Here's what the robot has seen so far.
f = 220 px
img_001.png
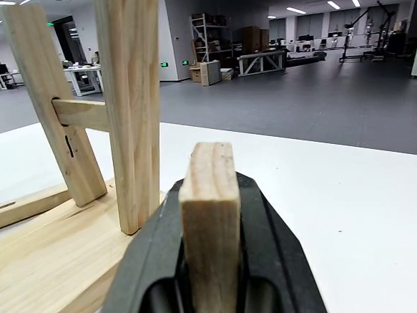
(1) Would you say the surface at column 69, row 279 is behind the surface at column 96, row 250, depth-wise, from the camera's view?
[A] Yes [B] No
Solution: B
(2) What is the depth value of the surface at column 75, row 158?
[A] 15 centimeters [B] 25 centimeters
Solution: B
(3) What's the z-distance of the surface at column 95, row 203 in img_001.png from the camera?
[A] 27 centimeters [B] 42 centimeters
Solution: A
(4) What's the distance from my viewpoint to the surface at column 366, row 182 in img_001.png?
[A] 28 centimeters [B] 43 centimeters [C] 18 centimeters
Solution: A
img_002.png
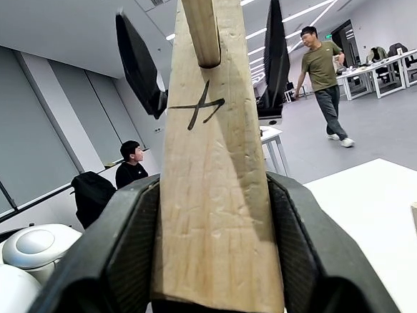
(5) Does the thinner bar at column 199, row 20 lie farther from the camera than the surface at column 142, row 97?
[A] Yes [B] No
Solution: B
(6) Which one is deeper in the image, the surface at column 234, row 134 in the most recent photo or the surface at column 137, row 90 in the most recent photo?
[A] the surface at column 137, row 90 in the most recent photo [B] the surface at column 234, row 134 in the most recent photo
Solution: A
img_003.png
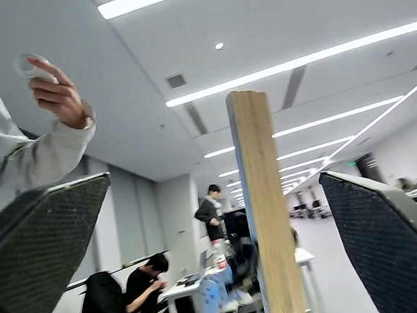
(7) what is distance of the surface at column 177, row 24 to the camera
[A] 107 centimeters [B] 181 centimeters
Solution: B
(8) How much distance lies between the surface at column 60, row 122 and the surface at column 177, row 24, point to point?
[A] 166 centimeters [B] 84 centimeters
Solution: A
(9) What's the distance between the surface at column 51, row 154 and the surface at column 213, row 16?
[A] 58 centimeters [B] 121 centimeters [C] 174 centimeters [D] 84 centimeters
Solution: C
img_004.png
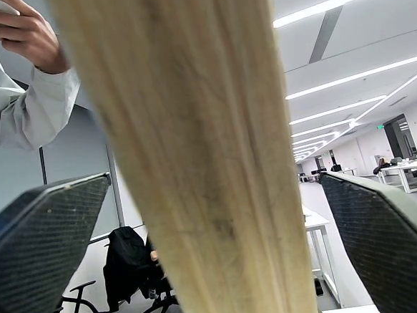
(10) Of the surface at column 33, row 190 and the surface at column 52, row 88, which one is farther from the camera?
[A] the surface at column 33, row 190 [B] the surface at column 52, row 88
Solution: B
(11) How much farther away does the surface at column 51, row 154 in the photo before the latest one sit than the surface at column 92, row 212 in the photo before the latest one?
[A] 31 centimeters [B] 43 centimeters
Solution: B
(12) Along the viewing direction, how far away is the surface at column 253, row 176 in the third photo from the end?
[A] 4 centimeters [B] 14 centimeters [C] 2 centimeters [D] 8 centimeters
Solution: D
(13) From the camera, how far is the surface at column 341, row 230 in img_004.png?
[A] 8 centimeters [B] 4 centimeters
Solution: A
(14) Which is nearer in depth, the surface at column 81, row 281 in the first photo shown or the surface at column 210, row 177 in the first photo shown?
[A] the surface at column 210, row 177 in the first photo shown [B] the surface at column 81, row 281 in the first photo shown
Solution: A
